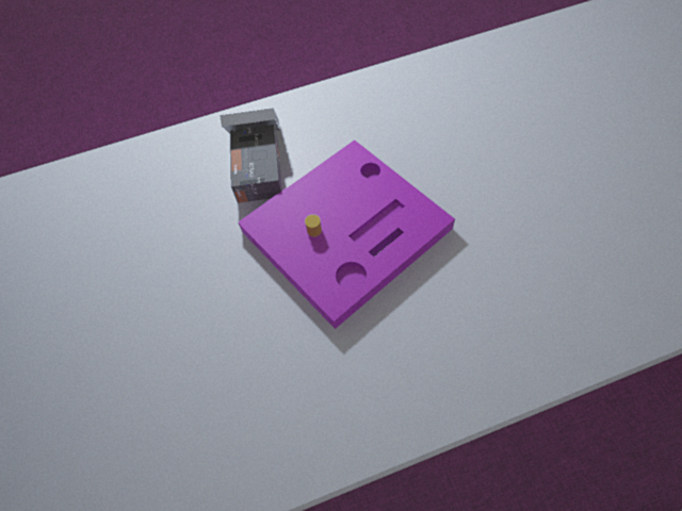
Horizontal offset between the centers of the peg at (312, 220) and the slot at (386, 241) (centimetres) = 9.2
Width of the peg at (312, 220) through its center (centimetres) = 1.9
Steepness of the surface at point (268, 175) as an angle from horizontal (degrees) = 1
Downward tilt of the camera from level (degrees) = 60
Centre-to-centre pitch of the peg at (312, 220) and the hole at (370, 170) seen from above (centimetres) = 11.9
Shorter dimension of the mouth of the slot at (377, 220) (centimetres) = 1.7
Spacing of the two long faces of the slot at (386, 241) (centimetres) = 1.1
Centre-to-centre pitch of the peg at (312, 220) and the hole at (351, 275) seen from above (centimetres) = 8.0
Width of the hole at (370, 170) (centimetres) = 2.8
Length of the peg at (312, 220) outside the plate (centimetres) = 2.1
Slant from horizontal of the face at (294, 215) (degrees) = 0
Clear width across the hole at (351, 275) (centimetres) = 3.7
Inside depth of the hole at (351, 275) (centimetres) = 0.9
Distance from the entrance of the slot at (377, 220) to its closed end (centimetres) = 0.7
